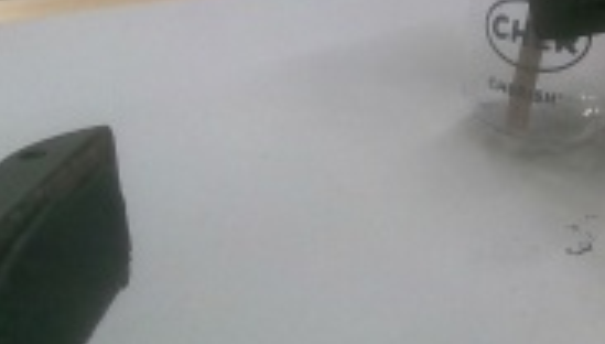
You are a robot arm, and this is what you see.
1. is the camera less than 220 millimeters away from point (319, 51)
No
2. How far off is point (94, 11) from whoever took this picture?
422 millimeters
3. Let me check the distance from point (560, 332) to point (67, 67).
257 millimeters
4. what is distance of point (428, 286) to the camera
229 millimeters
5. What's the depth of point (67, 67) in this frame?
355 millimeters
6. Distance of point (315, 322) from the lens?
214 millimeters
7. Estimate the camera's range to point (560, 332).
212 millimeters
